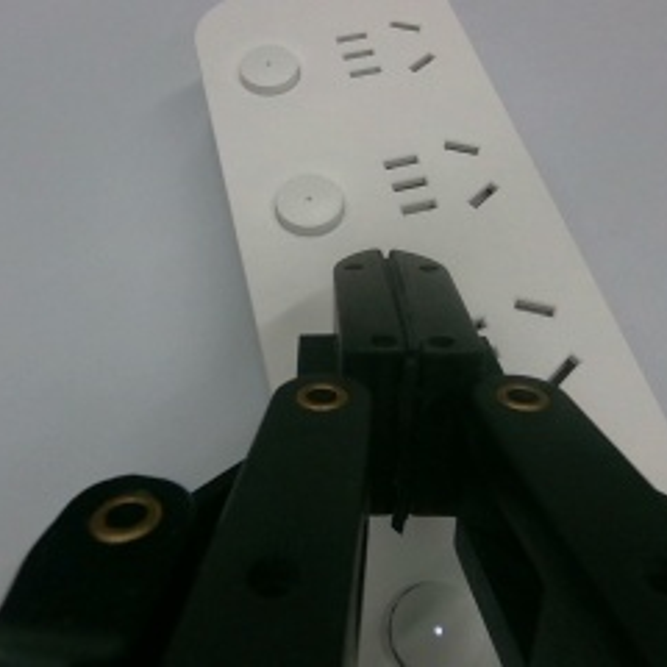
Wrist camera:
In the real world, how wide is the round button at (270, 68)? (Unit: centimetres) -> The round button at (270, 68): about 1.4 cm.
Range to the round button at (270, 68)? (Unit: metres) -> Estimated at 0.148 m.
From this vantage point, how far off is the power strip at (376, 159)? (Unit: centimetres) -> Its depth is about 13.8 cm.
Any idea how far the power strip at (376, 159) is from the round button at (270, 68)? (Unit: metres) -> 0.038 m or so.
